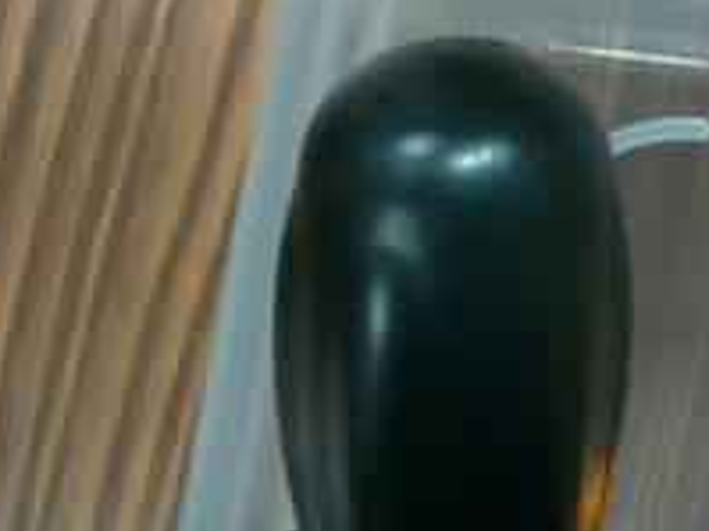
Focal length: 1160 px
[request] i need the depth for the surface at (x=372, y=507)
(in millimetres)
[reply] 77 millimetres.
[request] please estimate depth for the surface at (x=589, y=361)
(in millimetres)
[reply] 78 millimetres.
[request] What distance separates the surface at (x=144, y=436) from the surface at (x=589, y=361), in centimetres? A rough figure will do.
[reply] 12 centimetres.
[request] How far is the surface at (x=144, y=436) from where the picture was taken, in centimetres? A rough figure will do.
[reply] 19 centimetres.
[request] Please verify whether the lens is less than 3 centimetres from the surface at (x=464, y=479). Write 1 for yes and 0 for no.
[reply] 0
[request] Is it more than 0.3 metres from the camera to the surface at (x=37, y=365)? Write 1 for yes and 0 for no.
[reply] 0
